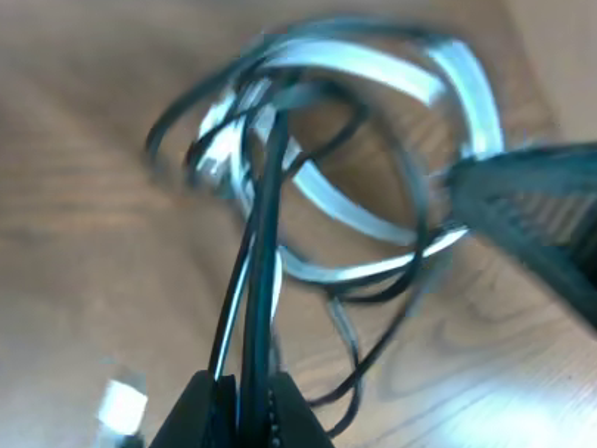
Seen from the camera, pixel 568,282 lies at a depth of 17.5 cm.
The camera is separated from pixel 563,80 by 83.2 cm.
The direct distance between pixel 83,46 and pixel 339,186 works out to 27.3 cm.
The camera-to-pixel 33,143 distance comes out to 32.6 cm.
